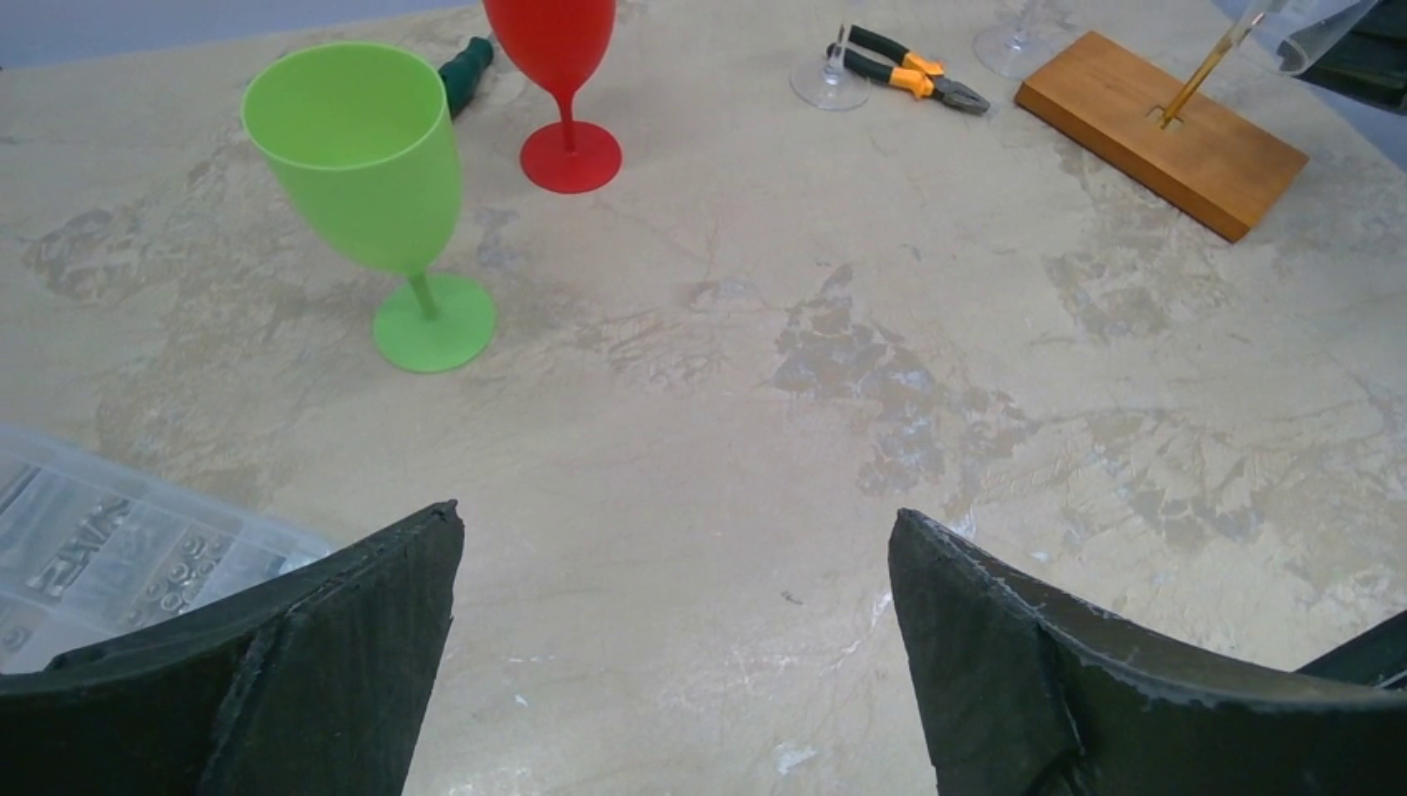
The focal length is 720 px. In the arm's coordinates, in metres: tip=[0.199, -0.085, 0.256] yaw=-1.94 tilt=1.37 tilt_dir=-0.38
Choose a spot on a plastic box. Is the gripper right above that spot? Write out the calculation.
Plastic box: at (125, 551)
Going straight down, the gripper lands at: (658, 693)
Offset right in the picture ~ -0.250 m
Offset up in the picture ~ 0.050 m
Picture right, in the arm's axes = (cos(yaw), sin(yaw)) = (cos(-1.94), sin(-1.94)) = (-0.361, -0.933)
Picture up, in the arm's axes = (-sin(yaw), cos(yaw)) = (0.933, -0.361)
Move = offset right * picture right + offset up * picture up = -0.250 * (-0.361, -0.933) + 0.050 * (0.933, -0.361) = (0.137, 0.215) m
Goal = tip + move = (0.199, -0.085) + (0.137, 0.215) = (0.336, 0.130) m
Length of the move = sqrt(0.137**2 + 0.215**2) = 0.255 m
Lined up (within 0.02 m)? 0.255 >= 0.02, so no
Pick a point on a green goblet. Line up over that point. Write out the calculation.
Green goblet: at (344, 100)
Going straight down, the gripper lands at: (658, 693)
Offset right in the picture ~ -0.163 m
Offset up in the picture ~ 0.242 m
Picture right, in the arm's axes = (cos(yaw), sin(yaw)) = (cos(-1.94), sin(-1.94)) = (-0.361, -0.933)
Picture up, in the arm's axes = (-sin(yaw), cos(yaw)) = (0.933, -0.361)
Move = offset right * picture right + offset up * picture up = -0.163 * (-0.361, -0.933) + 0.242 * (0.933, -0.361) = (0.285, 0.065) m
Goal = tip + move = (0.199, -0.085) + (0.285, 0.065) = (0.484, -0.020) m
Length of the move = sqrt(0.285**2 + 0.065**2) = 0.292 m
Already lined up (within 0.02 m)? 0.292 >= 0.02, so no
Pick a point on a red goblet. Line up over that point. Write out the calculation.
Red goblet: at (545, 33)
Going straight down, the gripper lands at: (658, 693)
Offset right in the picture ~ -0.082 m
Offset up in the picture ~ 0.333 m
Picture right, in the arm's axes = (cos(yaw), sin(yaw)) = (cos(-1.94), sin(-1.94)) = (-0.361, -0.933)
Picture up, in the arm's axes = (-sin(yaw), cos(yaw)) = (0.933, -0.361)
Move = offset right * picture right + offset up * picture up = -0.082 * (-0.361, -0.933) + 0.333 * (0.933, -0.361) = (0.340, -0.044) m
Goal = tip + move = (0.199, -0.085) + (0.340, -0.044) = (0.539, -0.129) m
Length of the move = sqrt(0.340**2 + (-0.044)**2) = 0.343 m
Already lined up (within 0.02 m)? 0.343 >= 0.02, so no
